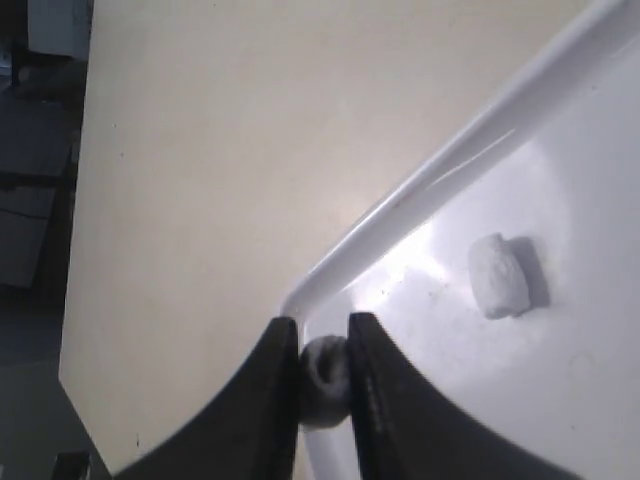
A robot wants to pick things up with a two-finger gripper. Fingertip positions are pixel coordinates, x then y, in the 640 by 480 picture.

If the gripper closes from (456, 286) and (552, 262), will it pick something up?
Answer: Yes

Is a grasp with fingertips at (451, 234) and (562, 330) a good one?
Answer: No

